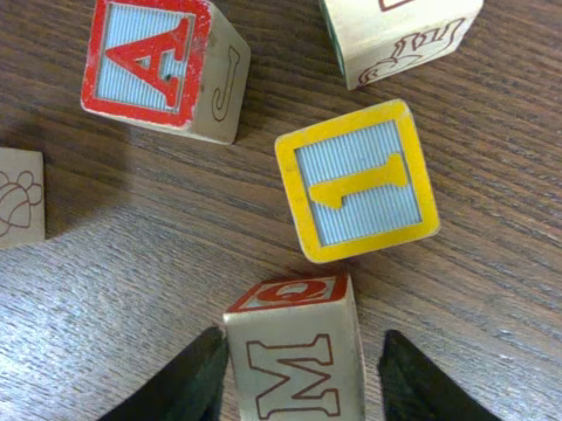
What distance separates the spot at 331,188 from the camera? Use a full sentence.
In camera coordinates, the spot at 331,188 has a depth of 3.2 in.
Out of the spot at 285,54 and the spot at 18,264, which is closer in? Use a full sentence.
Comparing the spot at 285,54 with the spot at 18,264, the nearer to the camera is the spot at 285,54.
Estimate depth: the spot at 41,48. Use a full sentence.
The distance between the lens and the spot at 41,48 is 5.2 in.
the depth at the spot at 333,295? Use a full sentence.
From where the picture was taken, the spot at 333,295 is about 3.5 in away.
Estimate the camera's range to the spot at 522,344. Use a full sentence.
Along the camera's viewing axis, the spot at 522,344 is 4.1 in out.
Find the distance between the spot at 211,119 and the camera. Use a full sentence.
The distance between the lens and the spot at 211,119 is 3.8 in.
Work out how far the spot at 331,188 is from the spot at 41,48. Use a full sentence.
A straight line from the spot at 331,188 to the spot at 41,48 would be 4.5 in long.
